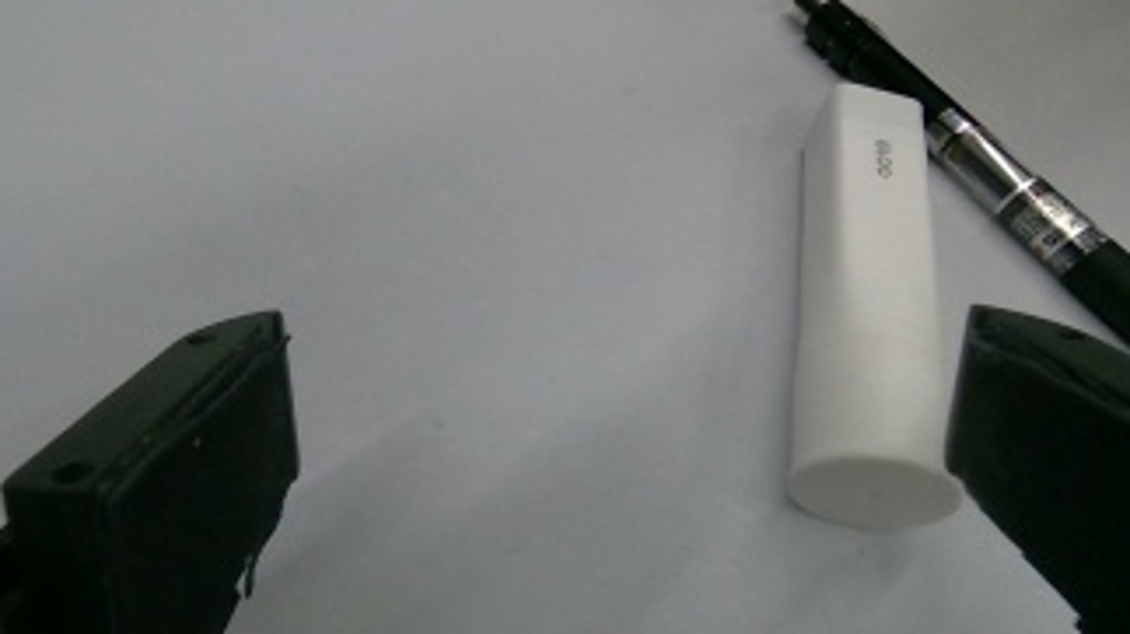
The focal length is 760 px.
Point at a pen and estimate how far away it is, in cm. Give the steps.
Position in the image: (1089, 264)
Endpoints: (1017, 236), (1056, 192)
Size in the image = √((1056 − 1017)² + (236 − 192)²) = 59 px
Physical size ≈ 1.2 cm
Depth = focal length × physical size ÷ size in the image = 760 × 1.2 ÷ 59 = 15.5 cm
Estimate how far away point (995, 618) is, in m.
0.12
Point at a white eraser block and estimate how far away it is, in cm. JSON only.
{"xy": [869, 481], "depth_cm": 11.4}
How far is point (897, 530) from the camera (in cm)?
12.4
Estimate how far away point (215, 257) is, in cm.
14.0
